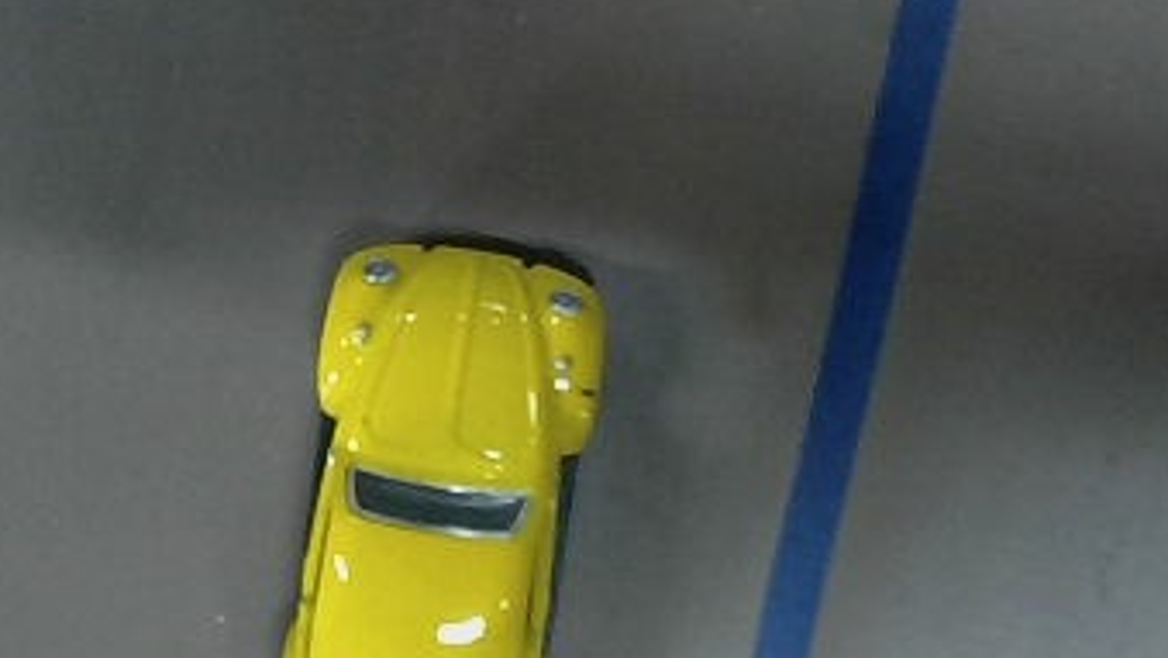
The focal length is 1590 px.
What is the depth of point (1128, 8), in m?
0.27
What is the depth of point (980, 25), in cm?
27.4
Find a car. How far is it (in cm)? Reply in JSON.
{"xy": [463, 346], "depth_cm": 26.1}
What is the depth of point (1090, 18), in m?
0.27
